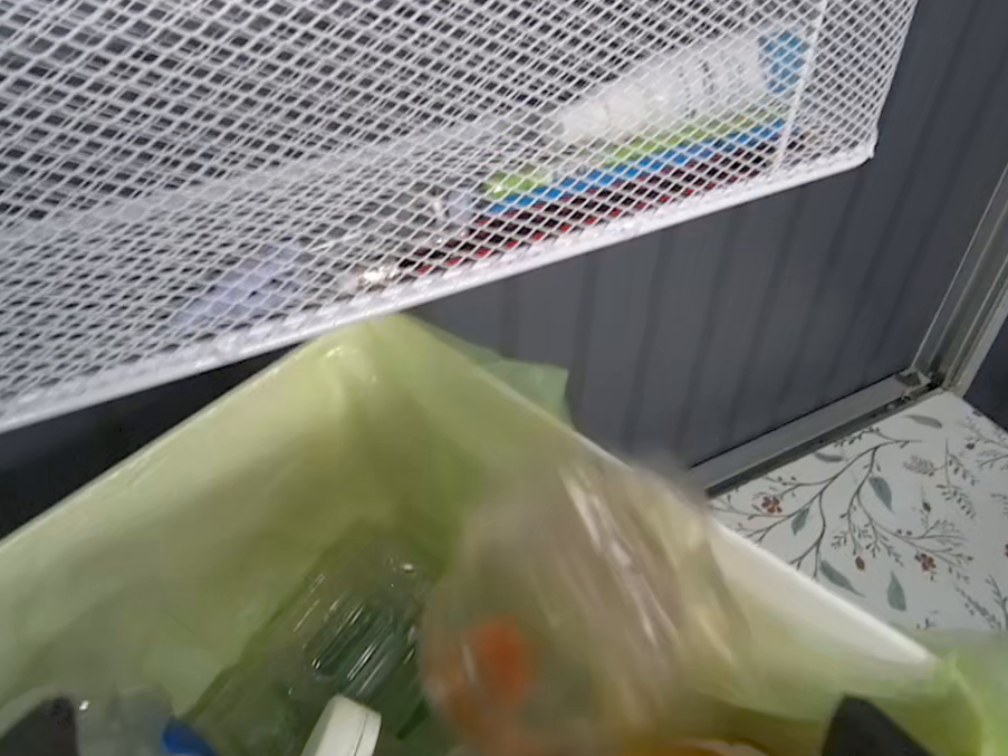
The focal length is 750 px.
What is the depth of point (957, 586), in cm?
54.4
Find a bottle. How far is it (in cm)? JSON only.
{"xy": [329, 647], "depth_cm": 28.6}
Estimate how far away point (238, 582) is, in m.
0.280
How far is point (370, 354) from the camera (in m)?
0.277
